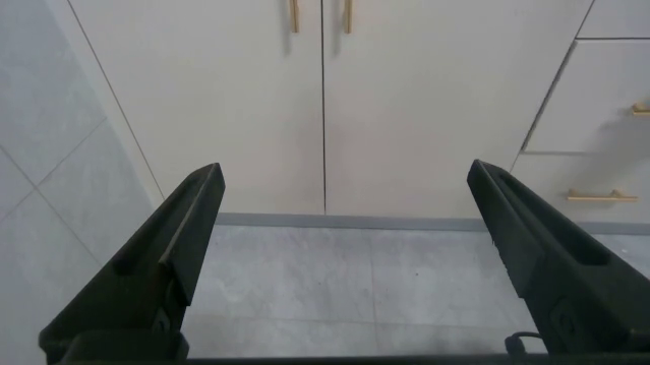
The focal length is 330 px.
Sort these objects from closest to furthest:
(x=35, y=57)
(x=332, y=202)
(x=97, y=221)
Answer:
(x=35, y=57), (x=97, y=221), (x=332, y=202)

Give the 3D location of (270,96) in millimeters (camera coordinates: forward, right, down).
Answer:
(637, -107, -167)

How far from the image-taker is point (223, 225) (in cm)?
97.9

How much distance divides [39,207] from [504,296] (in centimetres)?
98.2

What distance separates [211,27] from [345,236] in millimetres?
629

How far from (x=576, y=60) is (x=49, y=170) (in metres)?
0.927

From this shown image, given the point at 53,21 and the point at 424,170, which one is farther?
the point at 424,170

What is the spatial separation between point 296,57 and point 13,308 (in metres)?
0.595

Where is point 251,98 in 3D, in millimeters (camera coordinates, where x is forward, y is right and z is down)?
(641, -143, -164)

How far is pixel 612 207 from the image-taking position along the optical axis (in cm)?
84.5

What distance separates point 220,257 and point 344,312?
37.0cm

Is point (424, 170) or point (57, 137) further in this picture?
point (424, 170)

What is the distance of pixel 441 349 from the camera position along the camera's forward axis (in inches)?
28.39

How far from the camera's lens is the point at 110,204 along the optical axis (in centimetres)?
68.8

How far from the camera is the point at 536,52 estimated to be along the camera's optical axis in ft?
1.853

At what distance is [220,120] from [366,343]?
22.86 inches

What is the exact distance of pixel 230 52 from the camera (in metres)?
0.581

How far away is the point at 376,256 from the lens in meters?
0.901

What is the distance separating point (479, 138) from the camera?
0.690 metres

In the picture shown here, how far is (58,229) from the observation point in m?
0.559

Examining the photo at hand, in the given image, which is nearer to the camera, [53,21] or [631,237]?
[53,21]

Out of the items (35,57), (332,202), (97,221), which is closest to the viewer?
(35,57)

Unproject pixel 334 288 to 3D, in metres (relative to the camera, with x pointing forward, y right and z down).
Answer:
(0.835, 0.022, 0.269)
